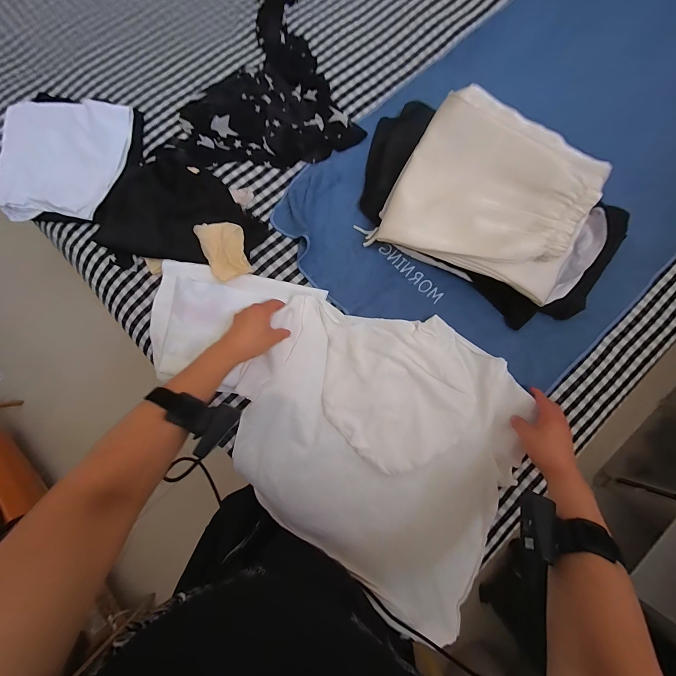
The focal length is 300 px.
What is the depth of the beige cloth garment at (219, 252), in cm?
56.0
